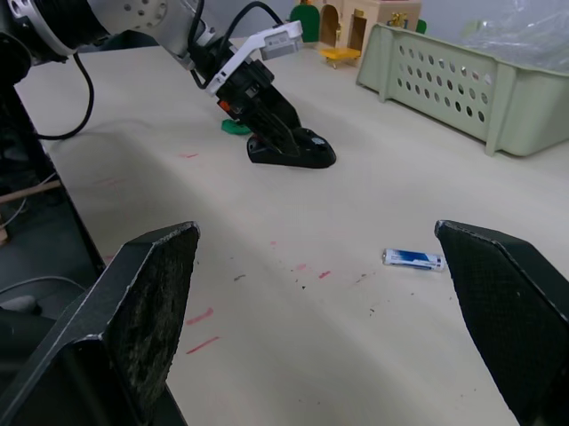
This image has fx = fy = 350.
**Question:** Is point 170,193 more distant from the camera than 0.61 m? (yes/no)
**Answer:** no

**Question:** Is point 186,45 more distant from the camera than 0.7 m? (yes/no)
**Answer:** no

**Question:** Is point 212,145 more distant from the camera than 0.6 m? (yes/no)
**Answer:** no

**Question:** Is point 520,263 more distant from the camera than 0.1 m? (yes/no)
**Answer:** no

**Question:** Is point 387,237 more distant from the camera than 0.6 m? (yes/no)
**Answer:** no

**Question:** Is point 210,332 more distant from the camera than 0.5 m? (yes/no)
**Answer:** no

